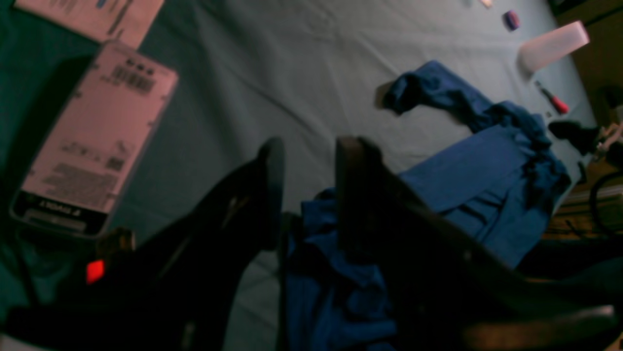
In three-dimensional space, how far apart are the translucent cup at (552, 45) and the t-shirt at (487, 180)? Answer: I'd say 0.468 m.
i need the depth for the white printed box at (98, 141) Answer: Roughly 0.163 m.
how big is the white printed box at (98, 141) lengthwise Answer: Roughly 0.127 m.
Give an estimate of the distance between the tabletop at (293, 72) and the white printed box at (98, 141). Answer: Straight line: 0.184 m.
